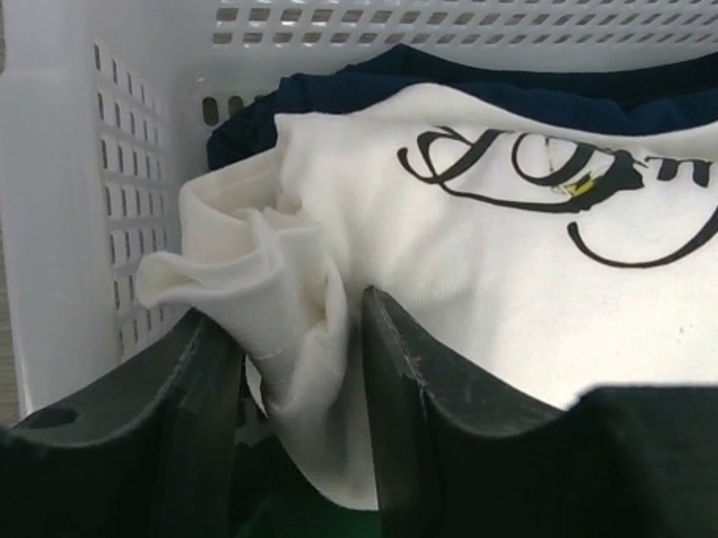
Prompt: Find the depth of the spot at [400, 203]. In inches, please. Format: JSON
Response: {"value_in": 5.5}

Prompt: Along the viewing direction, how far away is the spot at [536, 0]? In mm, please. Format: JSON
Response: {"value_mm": 206}

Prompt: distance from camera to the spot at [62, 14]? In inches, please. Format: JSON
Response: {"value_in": 4.6}

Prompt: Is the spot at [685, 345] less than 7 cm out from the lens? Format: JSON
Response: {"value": false}

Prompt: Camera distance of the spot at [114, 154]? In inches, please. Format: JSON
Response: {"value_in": 5.4}

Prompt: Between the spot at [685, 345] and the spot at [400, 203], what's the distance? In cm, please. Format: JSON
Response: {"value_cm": 8.0}

